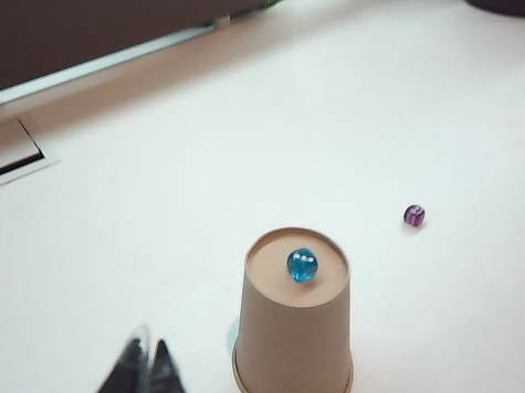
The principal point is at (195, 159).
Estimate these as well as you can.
If the gripper's fingertips are the origin and the axes are the camera's (x right, y down, z forward), what are the purple die's coordinates in meters?
(0.177, 0.004, 0.290)

